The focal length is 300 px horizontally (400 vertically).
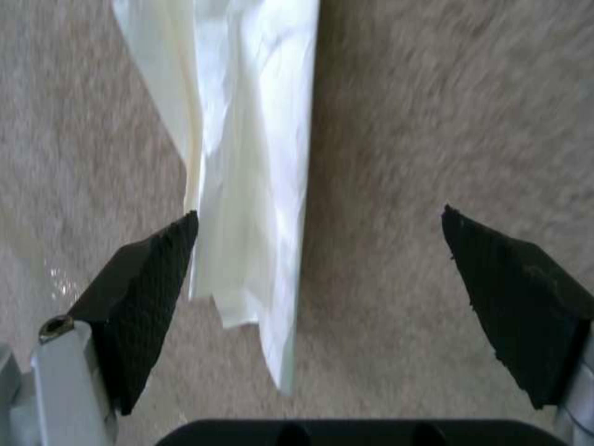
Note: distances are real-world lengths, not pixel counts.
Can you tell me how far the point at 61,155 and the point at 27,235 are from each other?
0.363 ft

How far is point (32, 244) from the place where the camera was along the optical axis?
306 millimetres

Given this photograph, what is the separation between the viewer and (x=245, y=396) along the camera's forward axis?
0.204 meters

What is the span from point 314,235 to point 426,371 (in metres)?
0.073

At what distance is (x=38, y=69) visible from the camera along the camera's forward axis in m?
0.243

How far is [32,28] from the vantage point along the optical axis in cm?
23.6

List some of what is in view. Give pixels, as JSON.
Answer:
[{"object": "white paper", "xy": [248, 155]}]

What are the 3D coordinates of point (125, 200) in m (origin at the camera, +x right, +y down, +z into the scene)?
(-0.128, -0.013, 0.224)

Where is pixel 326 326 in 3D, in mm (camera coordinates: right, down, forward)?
(16, 43, 165)

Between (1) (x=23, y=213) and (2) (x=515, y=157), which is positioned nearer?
(2) (x=515, y=157)

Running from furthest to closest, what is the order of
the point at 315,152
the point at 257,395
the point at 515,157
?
1. the point at 257,395
2. the point at 315,152
3. the point at 515,157

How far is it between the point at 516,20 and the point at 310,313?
13.1cm

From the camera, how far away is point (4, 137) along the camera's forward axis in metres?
0.291

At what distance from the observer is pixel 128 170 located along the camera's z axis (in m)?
0.216

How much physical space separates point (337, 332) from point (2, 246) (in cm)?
39.8

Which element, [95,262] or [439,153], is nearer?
[439,153]

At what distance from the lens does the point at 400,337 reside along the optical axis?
147mm

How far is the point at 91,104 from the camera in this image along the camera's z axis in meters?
0.221
